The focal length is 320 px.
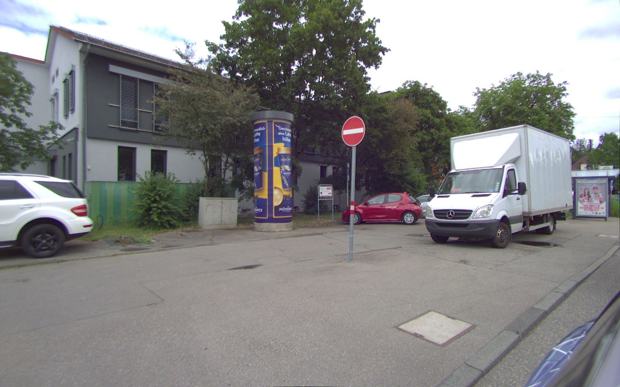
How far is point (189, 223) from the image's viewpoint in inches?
507

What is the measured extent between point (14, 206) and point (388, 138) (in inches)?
662

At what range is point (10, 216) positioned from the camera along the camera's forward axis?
6.70 m

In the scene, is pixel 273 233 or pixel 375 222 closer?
pixel 273 233

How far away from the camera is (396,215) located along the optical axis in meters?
14.9

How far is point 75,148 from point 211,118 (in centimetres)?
680

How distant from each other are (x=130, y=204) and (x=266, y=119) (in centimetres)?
583

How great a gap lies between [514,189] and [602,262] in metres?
2.80

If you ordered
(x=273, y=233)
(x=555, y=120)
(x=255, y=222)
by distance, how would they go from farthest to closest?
(x=555, y=120) > (x=255, y=222) > (x=273, y=233)

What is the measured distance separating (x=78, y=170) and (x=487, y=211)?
1574 cm

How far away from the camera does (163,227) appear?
11.7 metres

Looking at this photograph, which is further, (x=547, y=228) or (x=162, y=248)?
(x=547, y=228)

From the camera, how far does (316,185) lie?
800 inches

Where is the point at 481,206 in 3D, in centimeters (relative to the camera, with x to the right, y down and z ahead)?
(449, 42, 821)

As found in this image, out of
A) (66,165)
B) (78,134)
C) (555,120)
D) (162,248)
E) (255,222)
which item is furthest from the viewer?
(555,120)

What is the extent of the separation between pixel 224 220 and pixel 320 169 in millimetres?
18025

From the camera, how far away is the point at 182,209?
476 inches

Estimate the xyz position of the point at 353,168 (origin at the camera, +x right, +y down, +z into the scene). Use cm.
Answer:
(295, -125, 1971)

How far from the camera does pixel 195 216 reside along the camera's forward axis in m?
13.5

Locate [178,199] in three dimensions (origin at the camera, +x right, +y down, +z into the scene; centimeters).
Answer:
(-571, 40, 1434)

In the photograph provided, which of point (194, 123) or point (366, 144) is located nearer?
point (194, 123)

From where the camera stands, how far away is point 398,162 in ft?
62.0

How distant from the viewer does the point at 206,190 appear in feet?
45.2
